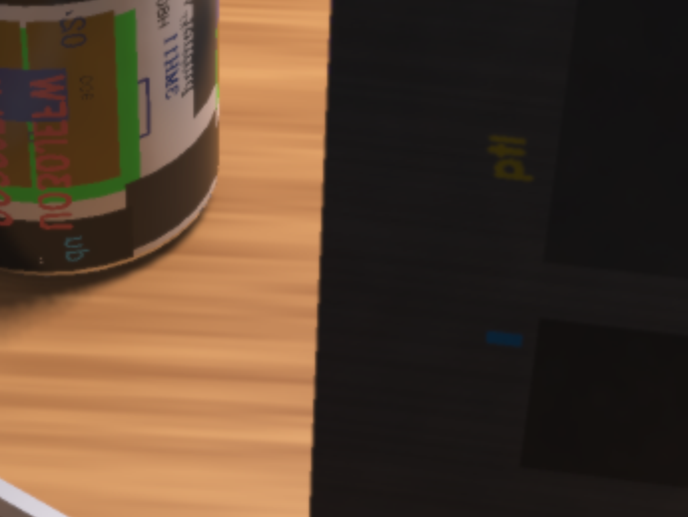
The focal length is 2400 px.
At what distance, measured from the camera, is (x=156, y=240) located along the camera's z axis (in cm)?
52.0

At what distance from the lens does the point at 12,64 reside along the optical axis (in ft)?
1.561

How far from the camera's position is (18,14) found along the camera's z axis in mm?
467

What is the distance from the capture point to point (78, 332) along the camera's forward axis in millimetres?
509
